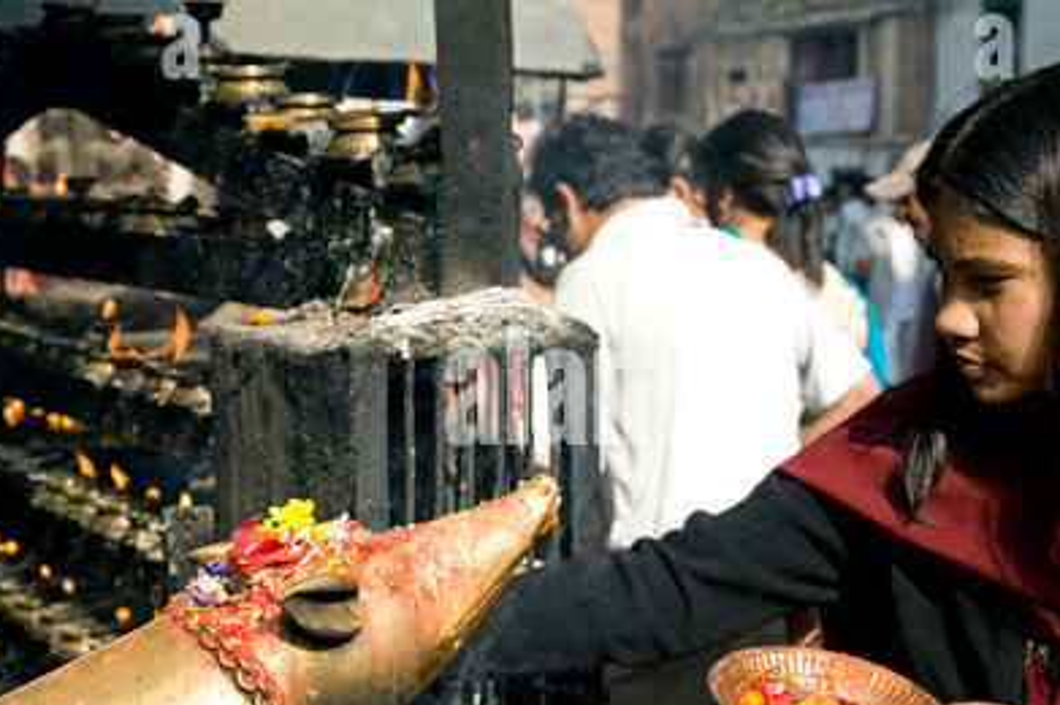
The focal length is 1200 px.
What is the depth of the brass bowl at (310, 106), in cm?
256.7
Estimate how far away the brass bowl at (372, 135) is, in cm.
238.3
